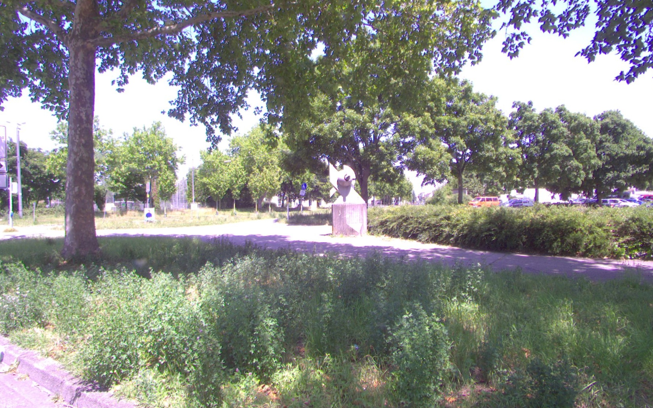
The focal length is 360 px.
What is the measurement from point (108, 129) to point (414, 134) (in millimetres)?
44679

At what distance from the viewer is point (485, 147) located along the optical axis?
26451mm

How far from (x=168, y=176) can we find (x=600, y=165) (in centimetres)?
4552

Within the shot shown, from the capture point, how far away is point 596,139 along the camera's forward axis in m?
30.9

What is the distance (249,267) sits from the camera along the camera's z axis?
6.72 m

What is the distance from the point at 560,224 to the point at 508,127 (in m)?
26.3

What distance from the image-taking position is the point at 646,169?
32139 millimetres

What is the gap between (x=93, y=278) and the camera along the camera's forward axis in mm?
6280

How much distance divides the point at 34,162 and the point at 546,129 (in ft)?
209

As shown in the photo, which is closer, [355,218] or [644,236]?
[644,236]

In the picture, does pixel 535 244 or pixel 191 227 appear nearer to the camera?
pixel 535 244

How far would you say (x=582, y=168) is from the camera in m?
28.7

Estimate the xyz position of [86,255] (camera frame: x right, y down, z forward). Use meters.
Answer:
(-5.47, 1.14, 8.02)

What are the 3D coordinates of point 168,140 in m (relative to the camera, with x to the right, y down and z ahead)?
(-23.67, -9.06, 53.11)

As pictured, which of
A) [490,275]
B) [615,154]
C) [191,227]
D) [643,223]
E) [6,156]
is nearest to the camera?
[490,275]

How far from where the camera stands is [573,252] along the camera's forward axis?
9527mm

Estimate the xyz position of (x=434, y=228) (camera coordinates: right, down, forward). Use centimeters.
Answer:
(387, 84, 1290)

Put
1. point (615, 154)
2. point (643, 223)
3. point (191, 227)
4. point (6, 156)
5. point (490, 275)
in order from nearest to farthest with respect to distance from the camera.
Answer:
point (490, 275), point (643, 223), point (6, 156), point (191, 227), point (615, 154)

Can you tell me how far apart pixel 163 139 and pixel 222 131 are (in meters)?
46.9

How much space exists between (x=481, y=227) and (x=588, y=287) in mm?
5458

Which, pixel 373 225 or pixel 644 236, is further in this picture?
pixel 373 225

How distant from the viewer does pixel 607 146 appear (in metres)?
33.0

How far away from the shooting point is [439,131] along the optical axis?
25.6 meters
